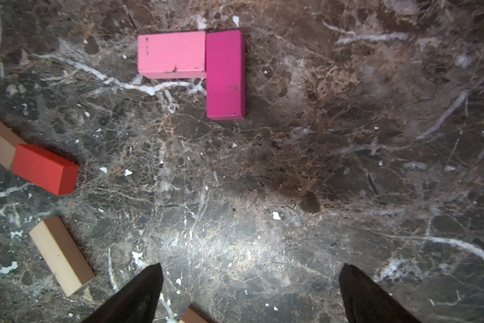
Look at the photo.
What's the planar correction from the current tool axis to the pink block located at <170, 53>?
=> left: 6.6cm, up: 10.0cm
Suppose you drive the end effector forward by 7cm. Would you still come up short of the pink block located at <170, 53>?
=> yes
